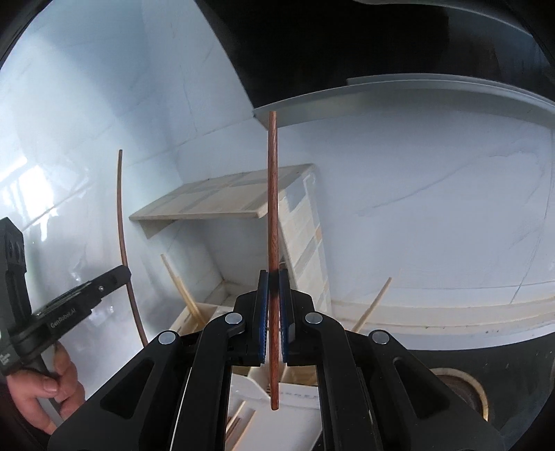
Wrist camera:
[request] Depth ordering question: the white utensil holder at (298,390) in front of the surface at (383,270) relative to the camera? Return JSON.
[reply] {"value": true}
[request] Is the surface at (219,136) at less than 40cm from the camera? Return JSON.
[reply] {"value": true}
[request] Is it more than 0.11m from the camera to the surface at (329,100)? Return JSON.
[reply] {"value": true}
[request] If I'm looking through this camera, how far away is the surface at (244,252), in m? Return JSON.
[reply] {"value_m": 0.436}
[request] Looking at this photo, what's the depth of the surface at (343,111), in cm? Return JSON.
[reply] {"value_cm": 15.4}
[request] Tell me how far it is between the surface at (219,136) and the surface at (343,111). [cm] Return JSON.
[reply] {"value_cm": 22.5}
